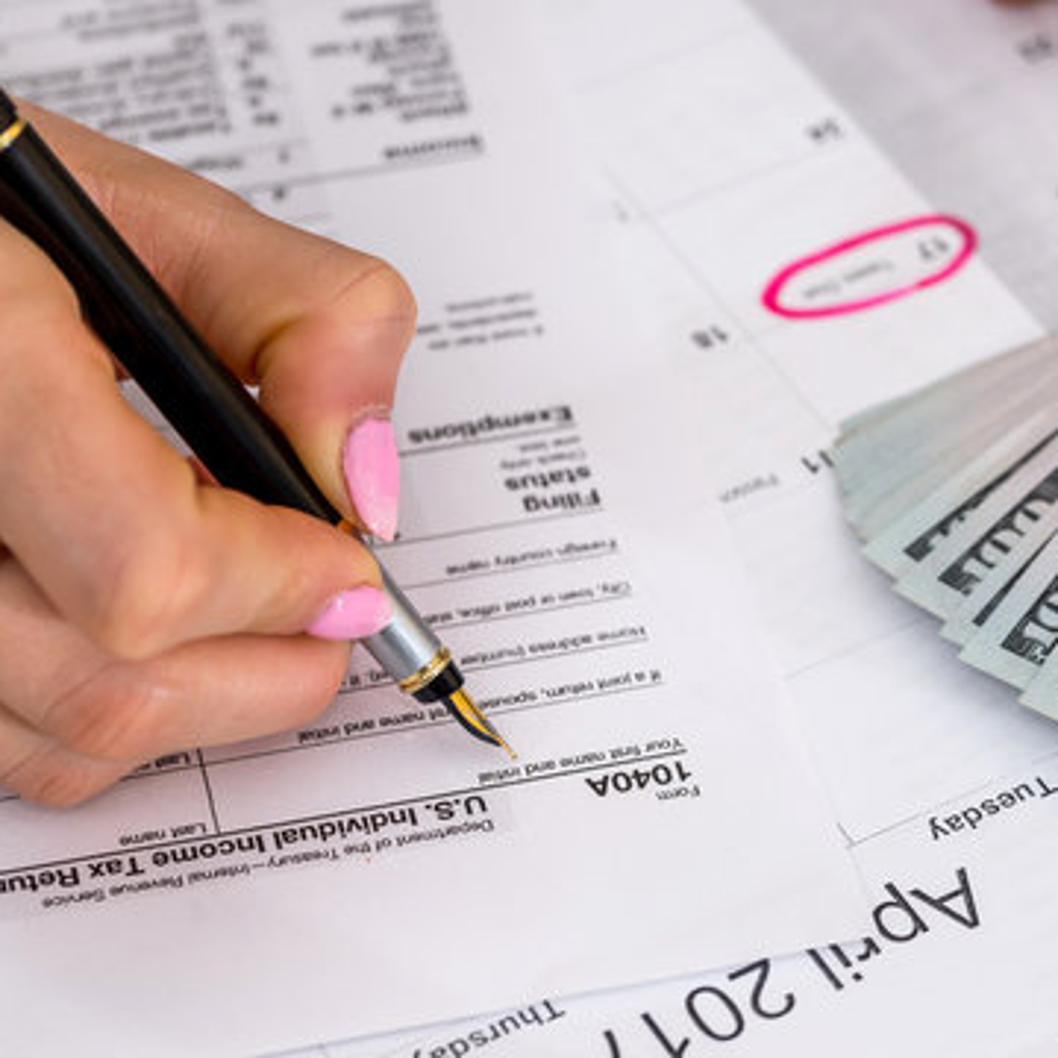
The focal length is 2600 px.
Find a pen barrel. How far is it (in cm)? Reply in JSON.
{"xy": [183, 374], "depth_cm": 35.1}
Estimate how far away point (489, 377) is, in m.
0.43
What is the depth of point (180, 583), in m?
0.33
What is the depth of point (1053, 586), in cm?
40.2
